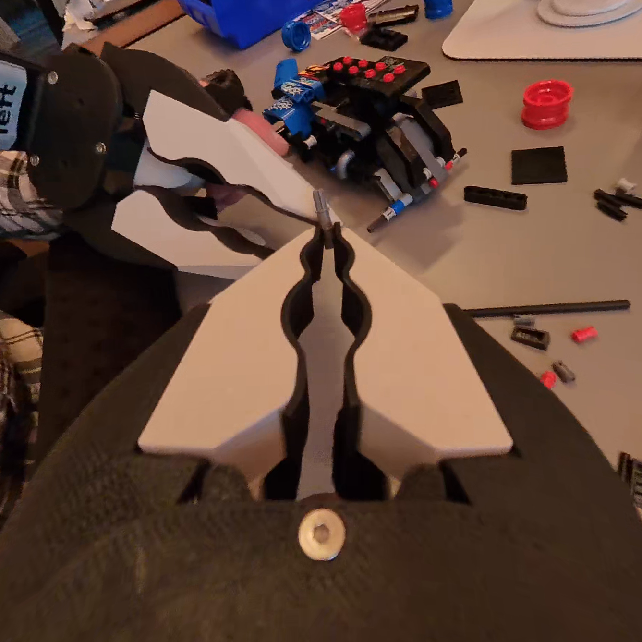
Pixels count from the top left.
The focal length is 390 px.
What's the distance from my viewpoint to the small grey pin at x=324, y=211, in millimeters? Answer: Looks like 146 mm.
Guess how far the spot at x=77, y=23 is from the lens. Report lengths in millimeters. Answer: Estimated at 686 mm.
Between the spot at x=601, y=209 and the grey table at x=564, y=255, what's the distance, in millimeters? Answer: That's roughly 40 mm.
Along the viewing direction, how far away is the spot at x=601, y=209, in millimeters? Answer: Estimated at 218 mm.
Compare the depth of the spot at x=216, y=458 and the grey table at x=564, y=255; which is closer to the camera? Answer: The spot at x=216, y=458 is nearer.
How far does the spot at x=632, y=604 lie from the point of view of this shot, in millimeters? Answer: The depth is 52 mm.
Do you think the spot at x=125, y=561 or the spot at x=498, y=371 is closer to the camera? Answer: The spot at x=125, y=561.
